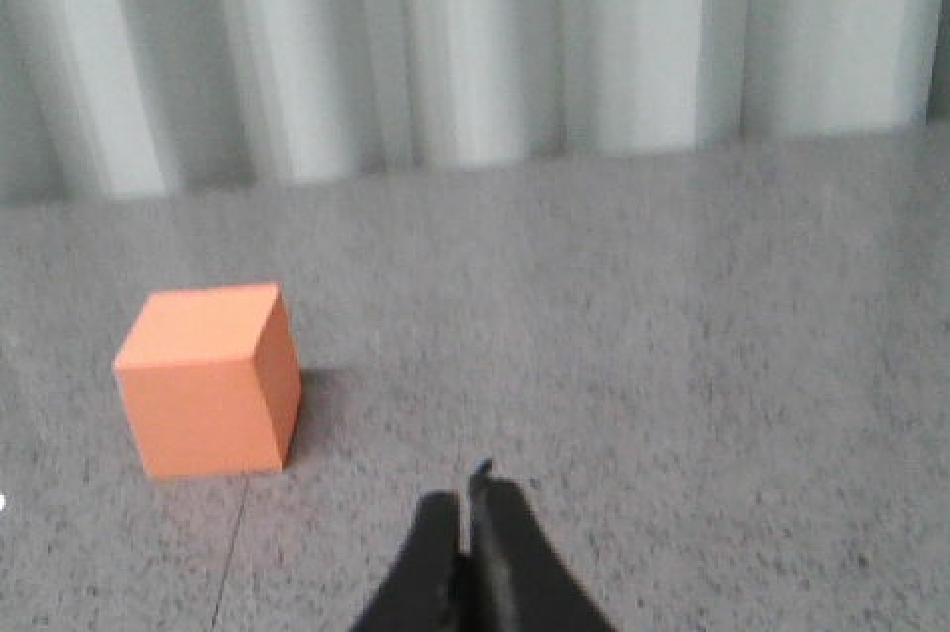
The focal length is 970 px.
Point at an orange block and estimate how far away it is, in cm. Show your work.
Position in the image: (213, 379)
Edges: (200, 289), (215, 473)
Span in the image = sqrt((215 - 200)^2 + (473 - 289)^2) = 185 px
True span ≈ 8.4 cm
Distance from the camera = focal length * true span / span in the image = 970 * 8.4 / 185 = 44.0 cm
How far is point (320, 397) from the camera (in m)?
0.479
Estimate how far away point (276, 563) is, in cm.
38.4
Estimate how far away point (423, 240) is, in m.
0.618
